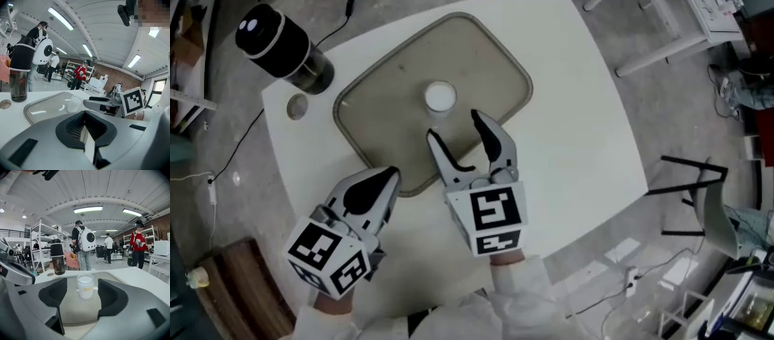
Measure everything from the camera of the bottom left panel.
Check: the spot at pixel (x=42, y=263) nearer than 0.85 metres to camera?
=> no
How far into the scene is the cup located at (x=85, y=286), counting from the camera?
=> approx. 0.14 metres
Work out how far the cup located at (x=85, y=286) is from the spot at pixel (x=42, y=263).
=> approx. 1.71 metres
